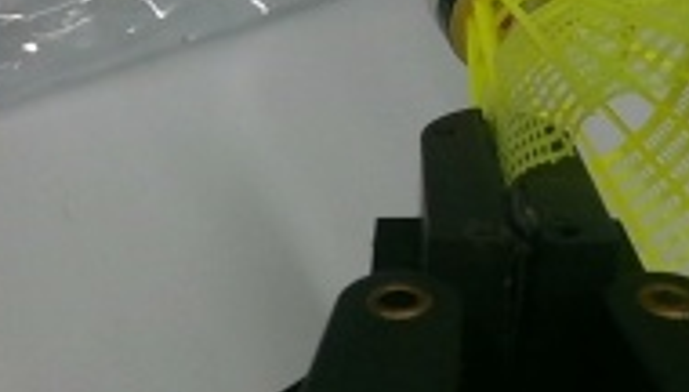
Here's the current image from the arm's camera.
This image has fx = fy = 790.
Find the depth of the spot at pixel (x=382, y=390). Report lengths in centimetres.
6.2 centimetres from the camera.

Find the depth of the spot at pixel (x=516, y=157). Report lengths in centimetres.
9.2 centimetres from the camera.

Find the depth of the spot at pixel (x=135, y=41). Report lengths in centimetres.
25.5 centimetres from the camera.

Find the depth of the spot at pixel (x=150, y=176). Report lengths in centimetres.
23.5 centimetres from the camera.

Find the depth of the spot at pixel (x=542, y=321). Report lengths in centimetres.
7.7 centimetres from the camera.

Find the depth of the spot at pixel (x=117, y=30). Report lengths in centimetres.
25.7 centimetres from the camera.

